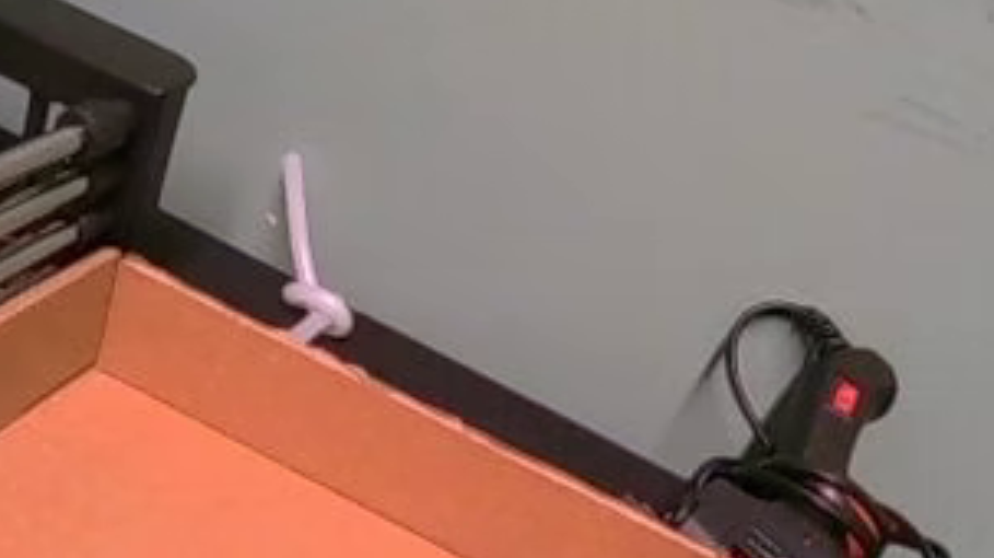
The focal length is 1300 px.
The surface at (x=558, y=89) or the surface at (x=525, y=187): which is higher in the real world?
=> the surface at (x=558, y=89)
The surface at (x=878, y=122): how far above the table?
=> approx. 5.1 in
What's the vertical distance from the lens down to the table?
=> approx. 9.2 in
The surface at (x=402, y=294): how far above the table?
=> approx. 0.0 in
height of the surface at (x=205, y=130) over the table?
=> approx. 0.8 in
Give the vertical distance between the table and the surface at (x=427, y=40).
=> approx. 3.5 in
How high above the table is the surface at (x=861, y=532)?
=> approx. 1.7 in
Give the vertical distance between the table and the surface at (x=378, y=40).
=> approx. 3.2 in
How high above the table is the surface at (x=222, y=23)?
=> approx. 2.4 in
